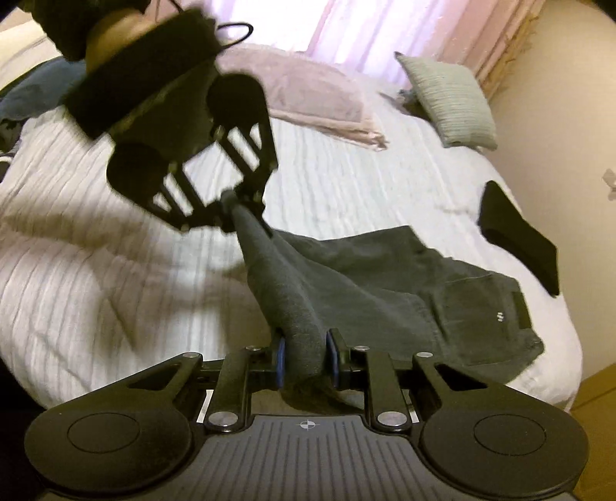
Q1. Assess if the spot at pixel (175, 57) is at a larger distance from the camera than the spot at pixel (388, 118).
A1. no

Q2. What depth does the camera see the spot at pixel (350, 184) at? Tell me briefly.
A2. The camera is separated from the spot at pixel (350, 184) by 49.2 centimetres.

Q3. I'd like the distance from the camera to the spot at pixel (398, 283). Tell me briefly.
A3. Seen from the camera, the spot at pixel (398, 283) lies at a depth of 34.9 centimetres.

